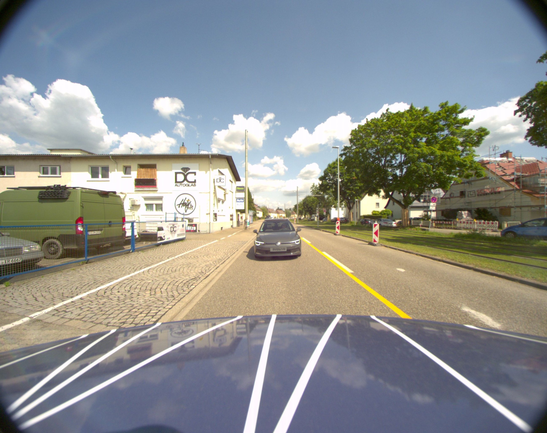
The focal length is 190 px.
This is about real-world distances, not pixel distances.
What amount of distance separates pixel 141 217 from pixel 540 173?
144 feet

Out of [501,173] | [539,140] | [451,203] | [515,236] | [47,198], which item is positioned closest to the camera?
[47,198]

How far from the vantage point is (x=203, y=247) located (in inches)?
415

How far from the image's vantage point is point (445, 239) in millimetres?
13811

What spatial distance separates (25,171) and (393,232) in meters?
36.4

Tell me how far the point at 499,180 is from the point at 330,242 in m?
29.3

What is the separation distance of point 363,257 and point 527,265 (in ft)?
17.5

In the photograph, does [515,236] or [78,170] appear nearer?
[515,236]

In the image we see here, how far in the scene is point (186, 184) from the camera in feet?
58.5

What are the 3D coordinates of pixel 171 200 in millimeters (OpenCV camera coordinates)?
(-9646, -1684, 17893)

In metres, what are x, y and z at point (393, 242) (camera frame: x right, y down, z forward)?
(7.80, 1.54, 12.59)

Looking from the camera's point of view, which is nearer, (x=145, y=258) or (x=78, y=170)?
(x=145, y=258)

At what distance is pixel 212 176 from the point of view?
17875 mm

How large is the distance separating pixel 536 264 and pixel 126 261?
1462 cm

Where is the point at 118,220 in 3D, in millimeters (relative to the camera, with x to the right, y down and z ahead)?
(-6731, 80, 8260)

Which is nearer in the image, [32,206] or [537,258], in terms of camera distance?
[32,206]

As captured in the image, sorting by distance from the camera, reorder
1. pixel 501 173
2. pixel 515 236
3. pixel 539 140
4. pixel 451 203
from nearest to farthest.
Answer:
pixel 539 140 → pixel 515 236 → pixel 501 173 → pixel 451 203

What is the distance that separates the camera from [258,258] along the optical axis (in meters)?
6.72

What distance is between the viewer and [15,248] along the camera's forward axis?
5048mm

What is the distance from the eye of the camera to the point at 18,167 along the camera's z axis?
17946 millimetres

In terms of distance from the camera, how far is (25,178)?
1792 cm

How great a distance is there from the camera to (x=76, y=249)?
258 inches

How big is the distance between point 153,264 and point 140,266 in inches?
15.2
